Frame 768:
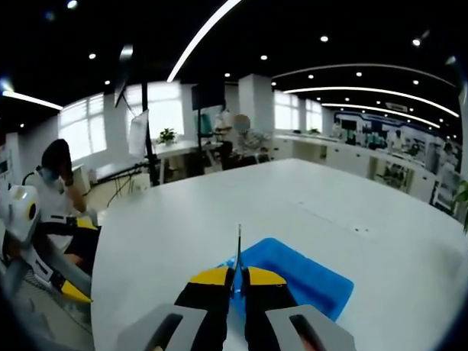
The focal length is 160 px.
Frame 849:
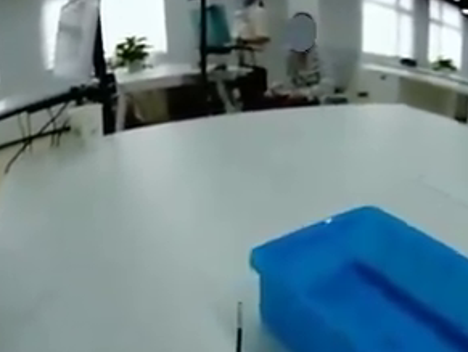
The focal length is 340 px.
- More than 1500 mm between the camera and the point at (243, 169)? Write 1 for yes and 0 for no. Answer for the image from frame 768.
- 0
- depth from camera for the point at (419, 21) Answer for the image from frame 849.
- The point at (419, 21) has a depth from the camera of 5102 mm.
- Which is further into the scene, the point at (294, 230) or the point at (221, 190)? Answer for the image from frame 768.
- Looking at the point at (294, 230) and the point at (221, 190), the one further back is the point at (221, 190).
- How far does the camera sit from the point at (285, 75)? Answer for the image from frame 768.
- The point at (285, 75) is at a depth of 3737 mm.
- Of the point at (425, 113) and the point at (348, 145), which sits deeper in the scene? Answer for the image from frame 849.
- Of the point at (425, 113) and the point at (348, 145), the one with the larger depth is the point at (425, 113).
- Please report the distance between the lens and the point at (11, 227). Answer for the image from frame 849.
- The camera sees the point at (11, 227) at a depth of 347 mm.
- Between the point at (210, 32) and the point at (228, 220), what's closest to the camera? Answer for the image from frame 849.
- Looking at the point at (210, 32) and the point at (228, 220), the camera sits closer to the point at (228, 220).
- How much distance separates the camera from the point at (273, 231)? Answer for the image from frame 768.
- The point at (273, 231) appears at a camera distance of 351 mm.
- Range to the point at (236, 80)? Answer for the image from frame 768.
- In camera coordinates, the point at (236, 80) has a depth of 4199 mm.
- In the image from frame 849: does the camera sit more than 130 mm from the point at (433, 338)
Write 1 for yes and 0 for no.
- 1
